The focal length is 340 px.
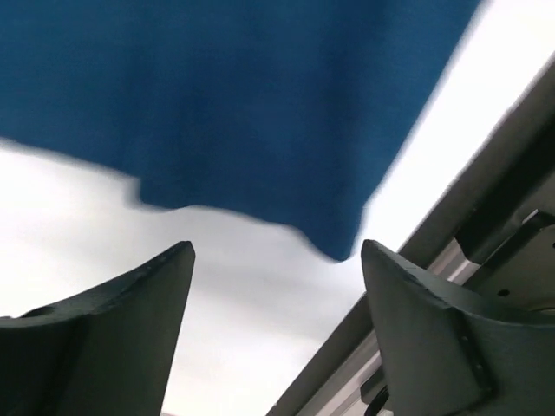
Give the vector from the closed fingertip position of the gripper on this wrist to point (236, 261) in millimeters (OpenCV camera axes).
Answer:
(-26, 13, 53)

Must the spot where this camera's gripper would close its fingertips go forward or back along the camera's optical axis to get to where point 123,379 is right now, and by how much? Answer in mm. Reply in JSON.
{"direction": "back", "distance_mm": 69}

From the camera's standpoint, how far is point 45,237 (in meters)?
0.199

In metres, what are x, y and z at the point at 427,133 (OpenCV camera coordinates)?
(0.067, -0.035, 0.154)

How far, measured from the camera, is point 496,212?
0.578 ft

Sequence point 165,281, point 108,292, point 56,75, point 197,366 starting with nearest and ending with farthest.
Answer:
point 108,292 → point 165,281 → point 56,75 → point 197,366

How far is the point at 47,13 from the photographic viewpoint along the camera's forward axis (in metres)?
0.130

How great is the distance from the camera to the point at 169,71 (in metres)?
0.138

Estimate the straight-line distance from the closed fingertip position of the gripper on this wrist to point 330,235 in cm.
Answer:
4.3

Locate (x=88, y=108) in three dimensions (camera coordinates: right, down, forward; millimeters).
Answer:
(-89, -46, 150)

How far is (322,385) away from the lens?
28.4cm

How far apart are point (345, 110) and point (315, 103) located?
14mm

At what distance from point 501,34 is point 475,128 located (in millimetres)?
39

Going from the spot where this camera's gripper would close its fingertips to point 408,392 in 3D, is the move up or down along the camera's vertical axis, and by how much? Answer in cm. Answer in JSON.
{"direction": "down", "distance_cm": 3.4}

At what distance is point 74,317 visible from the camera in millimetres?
66

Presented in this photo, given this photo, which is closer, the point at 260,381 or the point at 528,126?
the point at 528,126

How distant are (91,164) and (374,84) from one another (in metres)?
0.143

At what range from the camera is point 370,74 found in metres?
0.137

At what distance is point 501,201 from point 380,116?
8.6 cm

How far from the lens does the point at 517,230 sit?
0.178m

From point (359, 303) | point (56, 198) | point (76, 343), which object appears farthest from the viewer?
point (359, 303)

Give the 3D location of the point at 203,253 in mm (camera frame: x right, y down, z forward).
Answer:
(-48, 26, 200)

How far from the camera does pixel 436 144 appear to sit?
0.511 feet

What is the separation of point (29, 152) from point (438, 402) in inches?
8.09

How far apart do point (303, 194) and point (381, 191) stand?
4.1cm

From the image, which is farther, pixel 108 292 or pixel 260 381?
pixel 260 381
